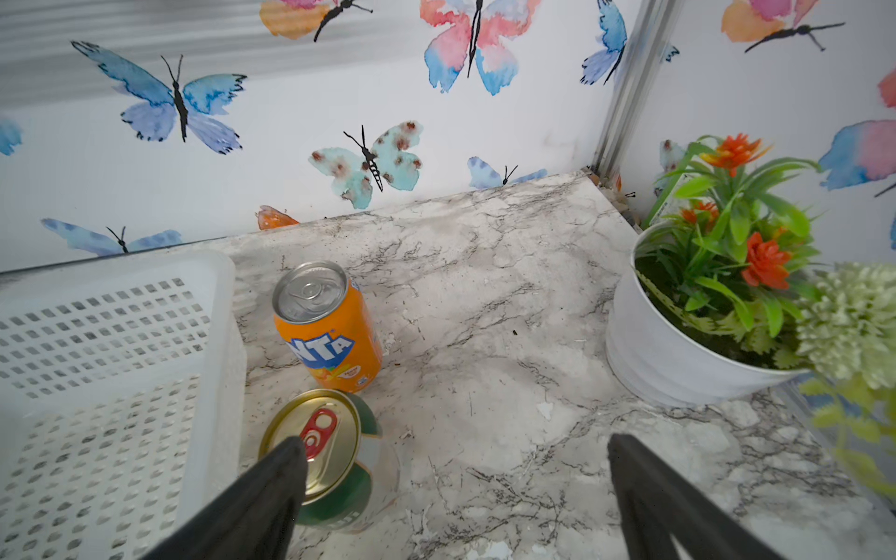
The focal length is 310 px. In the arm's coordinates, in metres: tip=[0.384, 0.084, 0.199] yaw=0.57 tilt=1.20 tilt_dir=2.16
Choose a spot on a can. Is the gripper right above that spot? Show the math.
Can: at (325, 325)
Where the gripper would land: (459, 531)
Offset right in the picture ≈ -0.092 m
Offset up in the picture ≈ 0.096 m
Picture right, in the arm's axes = (cos(yaw), sin(yaw)) = (cos(0.57), sin(0.57)) = (0.842, 0.540)
Picture up, in the arm's axes = (-sin(yaw), cos(yaw)) = (-0.540, 0.842)
Move = offset right * picture right + offset up * picture up = -0.092 * (0.842, 0.540) + 0.096 * (-0.540, 0.842) = (-0.129, 0.031) m
Target = tip + move = (0.384, 0.084) + (-0.129, 0.031) = (0.255, 0.115) m
Length of the move = sqrt((-0.129)^2 + 0.031^2) = 0.133 m
Lined up (within 0.02 m)? 0.133 >= 0.02, so no
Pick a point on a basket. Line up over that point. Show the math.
Basket: at (122, 353)
Where the gripper would land: (459, 531)
Offset right in the picture ≈ -0.305 m
Offset up in the picture ≈ 0.114 m
Picture right, in the arm's axes = (cos(yaw), sin(yaw)) = (cos(0.57), sin(0.57)) = (0.842, 0.540)
Picture up, in the arm's axes = (-sin(yaw), cos(yaw)) = (-0.540, 0.842)
Move = offset right * picture right + offset up * picture up = -0.305 * (0.842, 0.540) + 0.114 * (-0.540, 0.842) = (-0.318, -0.069) m
Target = tip + move = (0.384, 0.084) + (-0.318, -0.069) = (0.066, 0.015) m
Length of the move = sqrt((-0.318)^2 + (-0.069)^2) = 0.325 m
Lined up before moving (within 0.02 m)? 0.325 >= 0.02, so no
